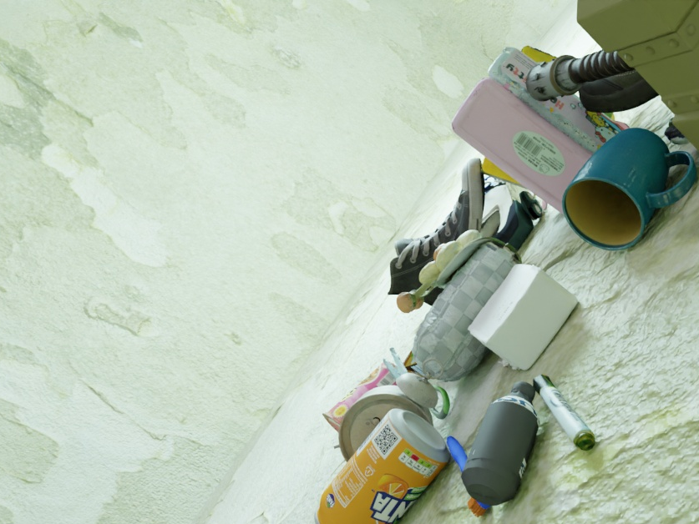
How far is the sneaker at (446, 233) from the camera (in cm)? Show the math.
Opposite edges: (483, 183), (388, 292)
Actual size across the line of sight: about 21.1 cm
Size in pixels = sqrt((483 - 388)^2 + (292 - 183)^2) = 145 px
Focal length: about 770 px
Distance = focal length * actual size / size in pixels = 770 * 21.1 / 145 = 112.0 cm
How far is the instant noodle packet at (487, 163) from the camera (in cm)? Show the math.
Opposite edges: (528, 45), (490, 176)
Actual size across the line of sight: about 18.4 cm
Size in pixels = sqrt((528 - 490)^2 + (176 - 45)^2) = 136 px
Distance = focal length * actual size / size in pixels = 770 * 18.4 / 136 = 104.2 cm
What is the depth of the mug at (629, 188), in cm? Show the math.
Opposite edges: (591, 244), (685, 151)
Actual size across the line of sight: about 12.6 cm
Size in pixels = sqrt((685 - 591)^2 + (244 - 151)^2) = 132 px
Distance = focal length * actual size / size in pixels = 770 * 12.6 / 132 = 73.5 cm
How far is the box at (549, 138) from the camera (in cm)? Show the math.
Opposite edges: (476, 84), (584, 164)
Actual size across the line of sight: about 15.2 cm
Size in pixels = sqrt((584 - 476)^2 + (164 - 84)^2) = 134 px
Distance = focal length * actual size / size in pixels = 770 * 15.2 / 134 = 87.3 cm
